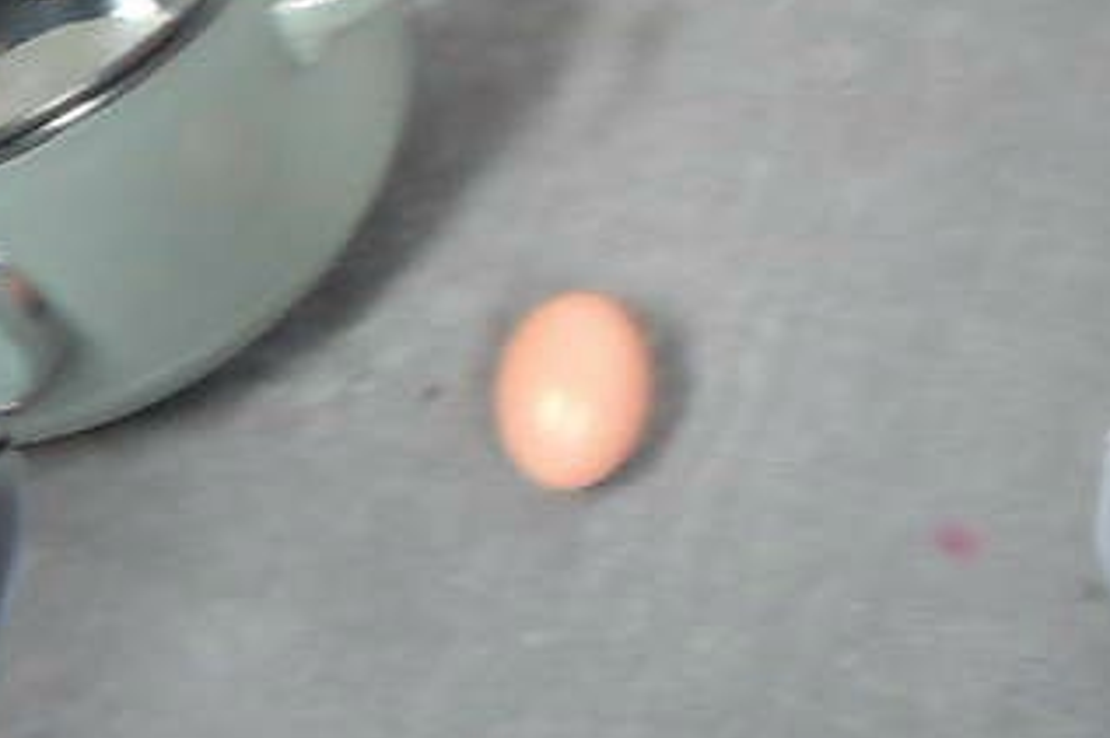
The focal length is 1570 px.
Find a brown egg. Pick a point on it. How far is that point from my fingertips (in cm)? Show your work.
Where the fingertips would meet: pixel (597, 478), depth ≈ 13.4 cm
Brown egg: pixel (576, 386), depth ≈ 43.0 cm
Forward = object depth - fingertip depth = 43.0 - 13.4 = 29.6 cm
Right of the fingertips ≈ -0.6 cm
Down from the fingertips ≈ 3.2 cm
Total distance = √(forward² + right² + down²) = √(29.6² + (-0.6)² + 3.2²) = 29.8 cm
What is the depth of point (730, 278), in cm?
48.6
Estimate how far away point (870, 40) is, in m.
0.535
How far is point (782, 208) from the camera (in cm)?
49.9
